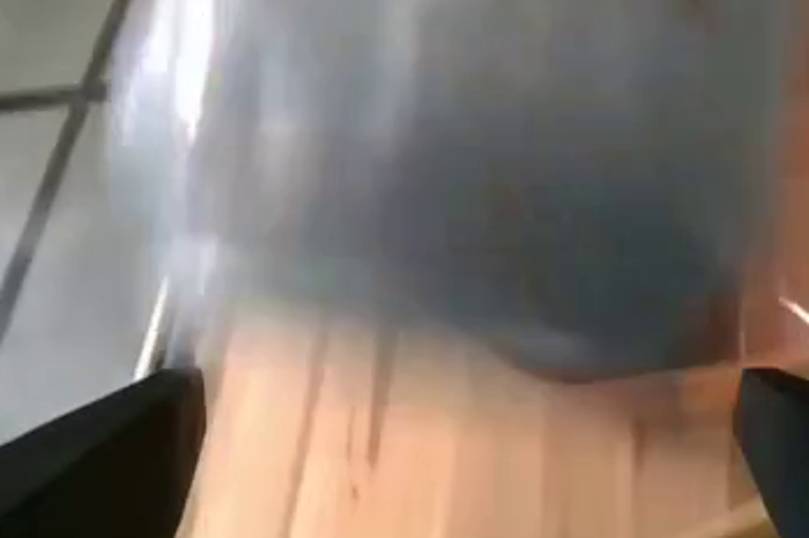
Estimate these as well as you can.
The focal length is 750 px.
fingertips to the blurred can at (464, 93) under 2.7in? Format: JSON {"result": true}
